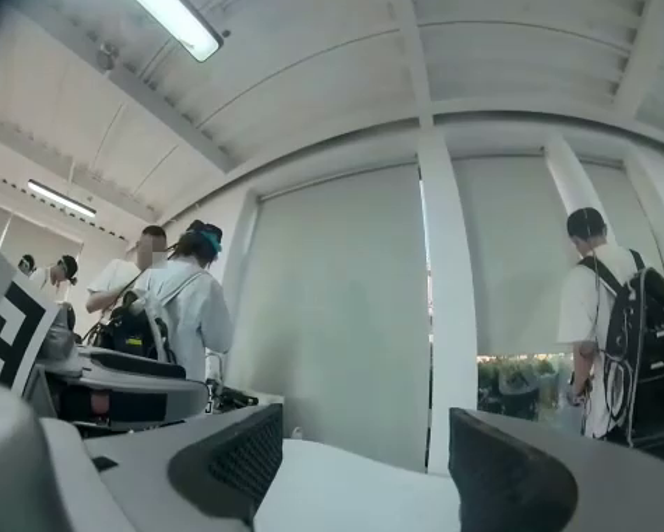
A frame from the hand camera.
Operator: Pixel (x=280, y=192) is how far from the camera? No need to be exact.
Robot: 2.0 m.
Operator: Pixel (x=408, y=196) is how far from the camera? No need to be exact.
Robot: 1.4 m.
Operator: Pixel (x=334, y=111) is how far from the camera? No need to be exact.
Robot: 1.5 m.
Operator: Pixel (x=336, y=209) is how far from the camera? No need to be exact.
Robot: 1.6 m.
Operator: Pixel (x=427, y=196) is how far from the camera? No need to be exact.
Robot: 1.2 m.
